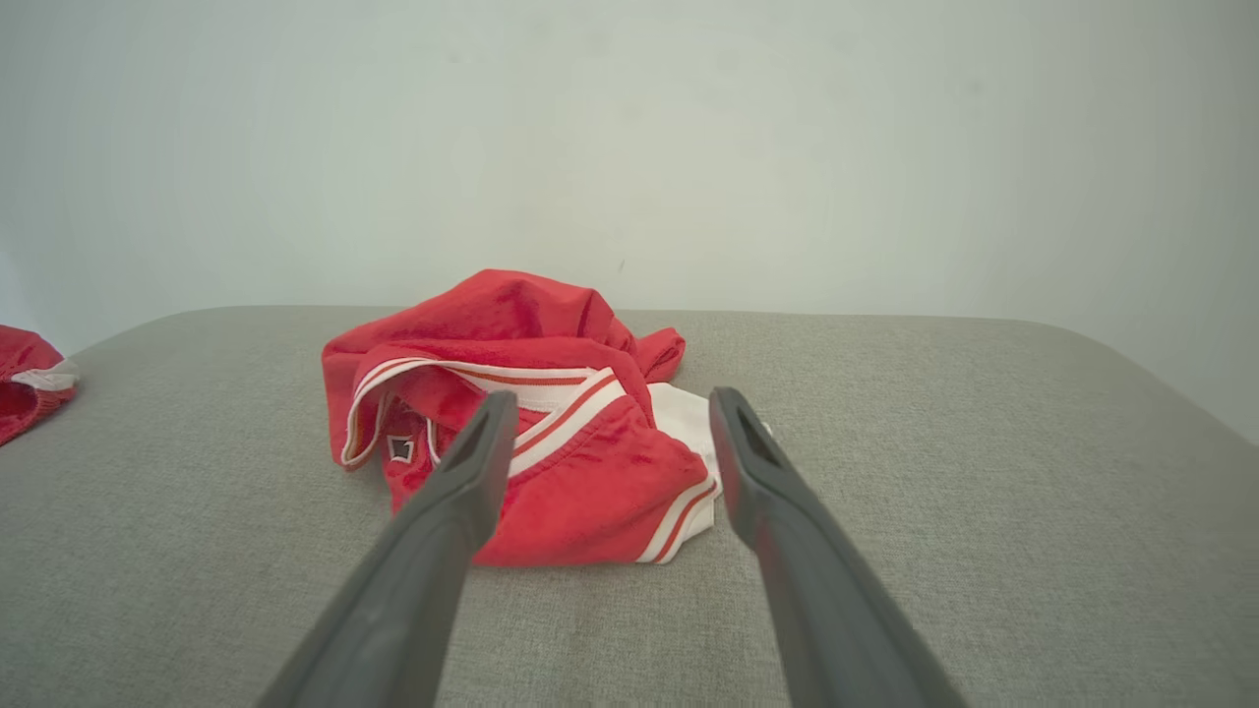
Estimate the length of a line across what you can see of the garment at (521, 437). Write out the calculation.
Real size ~ 14.3 cm
Opposite edges: (517, 273), (525, 564)
Size in the image = sqrt((525 - 517)**2 + (564 - 273)**2) = 291 px
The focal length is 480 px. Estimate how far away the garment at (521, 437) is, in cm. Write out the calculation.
Distance = focal length * real size / size in the image = 480 * 14.3 / 291 = 23.6 cm
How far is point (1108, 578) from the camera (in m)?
0.21
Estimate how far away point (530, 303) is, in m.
0.25
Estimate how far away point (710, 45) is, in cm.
52.5
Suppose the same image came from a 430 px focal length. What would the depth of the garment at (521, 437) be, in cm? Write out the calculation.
Distance = focal length * real size / size in the image = 430 * 14.3 / 291 = 21.1 cm
